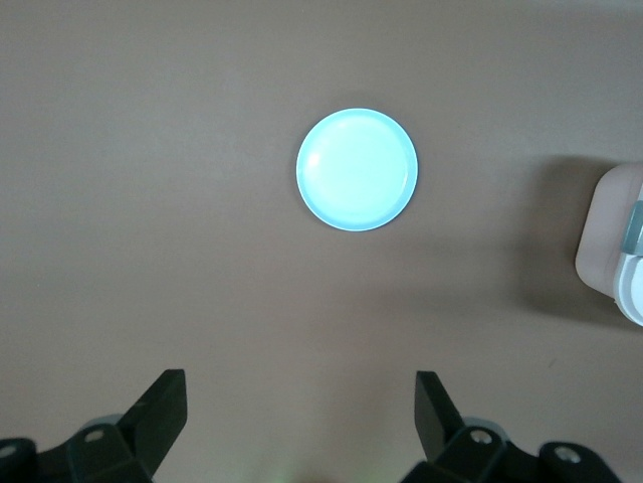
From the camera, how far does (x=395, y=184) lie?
24.00 inches

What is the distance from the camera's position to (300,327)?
65.8cm

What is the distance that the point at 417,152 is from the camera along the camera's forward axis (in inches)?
23.98

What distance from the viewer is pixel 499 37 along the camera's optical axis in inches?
22.77

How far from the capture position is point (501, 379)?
25.90 inches

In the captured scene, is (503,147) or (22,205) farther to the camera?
(22,205)

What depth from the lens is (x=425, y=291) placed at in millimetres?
641

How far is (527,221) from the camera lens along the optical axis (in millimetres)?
618

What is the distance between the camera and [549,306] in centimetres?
63.6

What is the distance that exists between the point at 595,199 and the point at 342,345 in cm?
45.5

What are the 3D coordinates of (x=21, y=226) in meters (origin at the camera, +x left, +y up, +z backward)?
(0.510, 0.032, -0.649)

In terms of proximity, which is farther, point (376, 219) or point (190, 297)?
point (190, 297)

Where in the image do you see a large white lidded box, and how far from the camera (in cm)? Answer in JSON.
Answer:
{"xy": [613, 243], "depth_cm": 51.6}

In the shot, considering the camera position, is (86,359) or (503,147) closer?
(503,147)

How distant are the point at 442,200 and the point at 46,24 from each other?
67.5cm

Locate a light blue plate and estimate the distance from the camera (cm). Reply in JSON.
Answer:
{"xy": [357, 169], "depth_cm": 60.9}

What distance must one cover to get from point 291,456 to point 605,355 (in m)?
0.564

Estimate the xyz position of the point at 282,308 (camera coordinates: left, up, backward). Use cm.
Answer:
(7.0, -10.5, -65.4)

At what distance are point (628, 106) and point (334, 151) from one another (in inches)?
17.76
